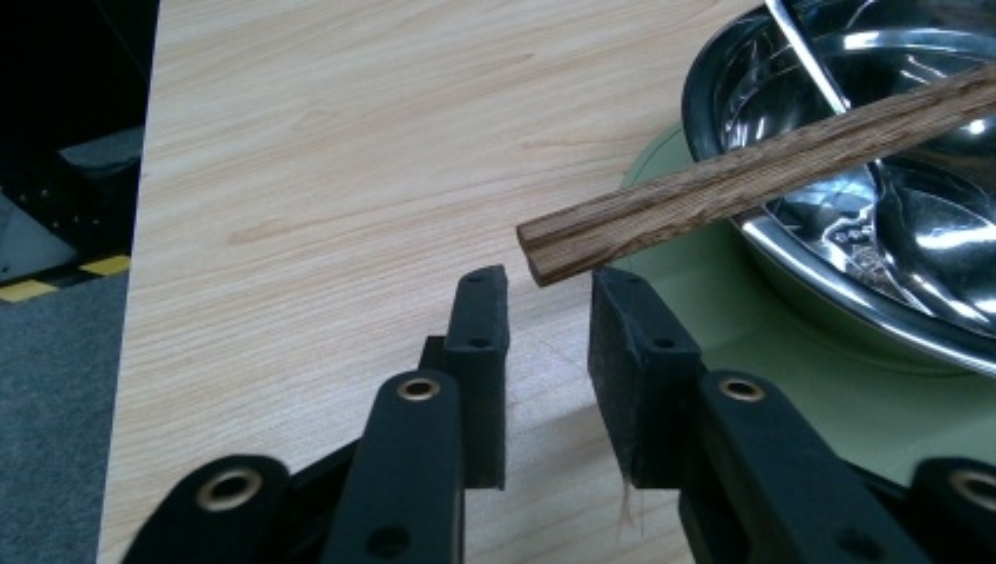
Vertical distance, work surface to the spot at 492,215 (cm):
0.0
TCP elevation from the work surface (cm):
3.9
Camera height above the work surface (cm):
13.7
